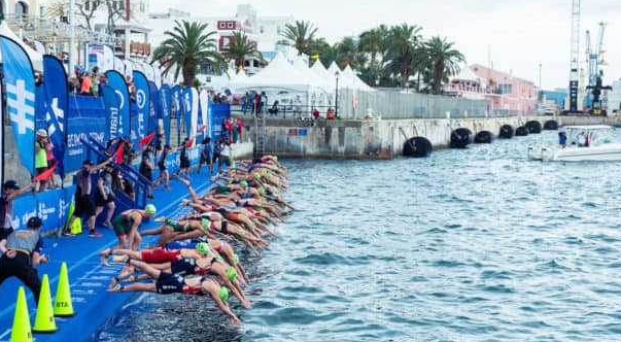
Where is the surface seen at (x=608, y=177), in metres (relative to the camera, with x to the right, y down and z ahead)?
(18.20, 0.41, 52.98)

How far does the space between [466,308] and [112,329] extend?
24.5 feet

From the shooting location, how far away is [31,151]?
16894 millimetres

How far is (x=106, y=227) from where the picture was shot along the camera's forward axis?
2091 cm

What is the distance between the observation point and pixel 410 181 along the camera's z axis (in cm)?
4654

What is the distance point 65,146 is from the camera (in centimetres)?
2020

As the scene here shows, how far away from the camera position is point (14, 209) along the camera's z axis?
54.8 feet

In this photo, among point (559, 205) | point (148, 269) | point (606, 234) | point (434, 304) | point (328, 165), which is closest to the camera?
point (148, 269)

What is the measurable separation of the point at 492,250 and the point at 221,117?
26486 millimetres

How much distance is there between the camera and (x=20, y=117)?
53.4 ft

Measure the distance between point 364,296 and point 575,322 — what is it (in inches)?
176

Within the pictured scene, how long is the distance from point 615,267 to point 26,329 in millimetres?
17053

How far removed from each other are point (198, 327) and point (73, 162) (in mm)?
10601

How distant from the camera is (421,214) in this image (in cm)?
3408

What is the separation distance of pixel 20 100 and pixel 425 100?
65.6 m

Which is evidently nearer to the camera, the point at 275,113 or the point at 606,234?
the point at 606,234

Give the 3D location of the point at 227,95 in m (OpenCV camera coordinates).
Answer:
(-6.46, -5.87, 67.72)

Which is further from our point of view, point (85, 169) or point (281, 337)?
point (85, 169)

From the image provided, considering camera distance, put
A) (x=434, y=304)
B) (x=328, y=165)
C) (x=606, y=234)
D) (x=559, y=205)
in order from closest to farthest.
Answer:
(x=434, y=304) → (x=606, y=234) → (x=559, y=205) → (x=328, y=165)

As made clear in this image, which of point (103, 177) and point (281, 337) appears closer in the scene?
point (281, 337)

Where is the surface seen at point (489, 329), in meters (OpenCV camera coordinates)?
(3.40, 3.00, 16.47)

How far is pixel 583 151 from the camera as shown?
60.2m

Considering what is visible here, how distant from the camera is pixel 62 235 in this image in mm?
19621
